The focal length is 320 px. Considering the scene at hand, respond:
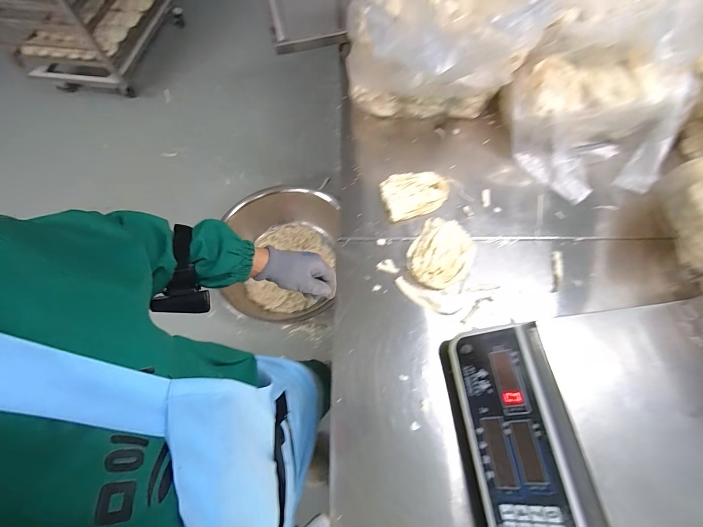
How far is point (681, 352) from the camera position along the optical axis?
0.41 metres

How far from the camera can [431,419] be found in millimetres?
493

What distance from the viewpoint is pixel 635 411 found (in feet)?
1.27

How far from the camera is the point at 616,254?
702 millimetres

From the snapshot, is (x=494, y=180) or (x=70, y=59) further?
(x=70, y=59)

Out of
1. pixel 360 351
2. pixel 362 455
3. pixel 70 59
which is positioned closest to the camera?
pixel 362 455

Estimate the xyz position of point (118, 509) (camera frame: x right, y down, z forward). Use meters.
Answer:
(-0.114, 0.120, 0.158)

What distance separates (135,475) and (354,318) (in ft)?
1.39

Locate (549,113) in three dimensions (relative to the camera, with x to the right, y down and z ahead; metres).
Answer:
(0.373, -0.283, 0.609)

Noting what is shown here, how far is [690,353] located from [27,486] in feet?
2.09

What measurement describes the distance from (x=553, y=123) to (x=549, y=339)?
1.430 ft

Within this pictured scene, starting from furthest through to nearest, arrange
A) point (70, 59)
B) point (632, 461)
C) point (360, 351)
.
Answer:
point (70, 59) → point (360, 351) → point (632, 461)

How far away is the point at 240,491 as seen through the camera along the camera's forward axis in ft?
0.79

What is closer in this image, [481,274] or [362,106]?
[481,274]

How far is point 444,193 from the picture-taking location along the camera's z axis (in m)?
0.65

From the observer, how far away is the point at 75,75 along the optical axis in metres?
1.76

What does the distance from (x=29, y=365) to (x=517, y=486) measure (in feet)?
1.63

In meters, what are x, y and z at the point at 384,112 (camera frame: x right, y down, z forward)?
(0.075, -0.342, 0.729)

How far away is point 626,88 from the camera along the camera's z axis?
61.0 centimetres

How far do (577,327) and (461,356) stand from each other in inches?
6.14

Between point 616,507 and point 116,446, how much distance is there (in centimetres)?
47.6

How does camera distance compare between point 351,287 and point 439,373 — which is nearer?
point 439,373

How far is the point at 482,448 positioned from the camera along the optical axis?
437 millimetres
